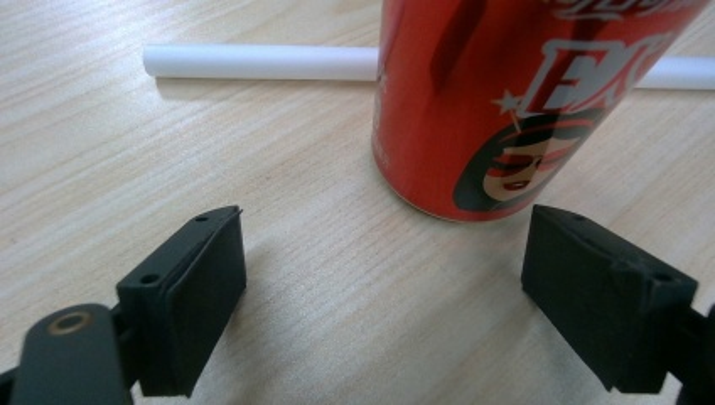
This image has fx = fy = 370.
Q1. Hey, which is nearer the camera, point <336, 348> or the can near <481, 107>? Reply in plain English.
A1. The can near <481, 107>, it seems.

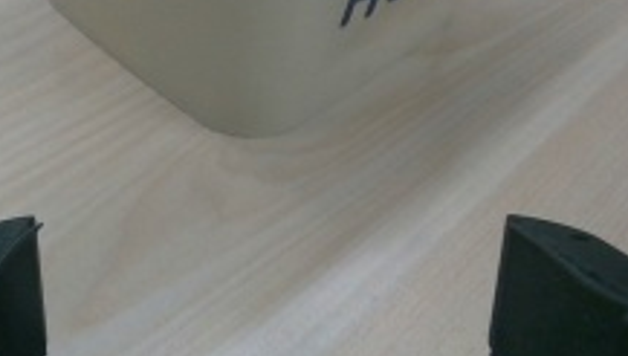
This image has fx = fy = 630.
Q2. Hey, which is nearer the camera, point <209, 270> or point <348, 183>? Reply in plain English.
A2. Point <209, 270>, it seems.

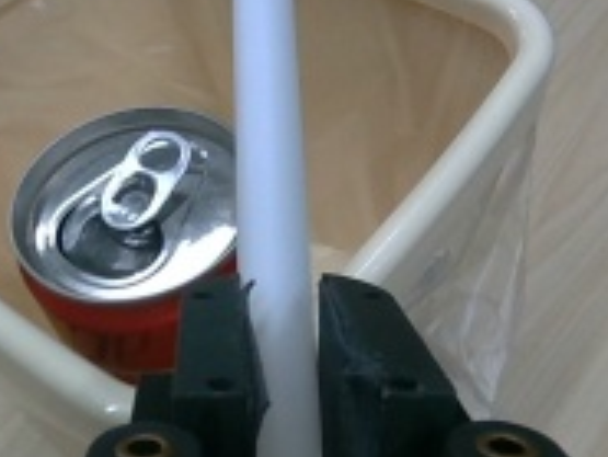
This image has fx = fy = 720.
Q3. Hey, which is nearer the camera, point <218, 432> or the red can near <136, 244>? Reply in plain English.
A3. Point <218, 432>, it seems.

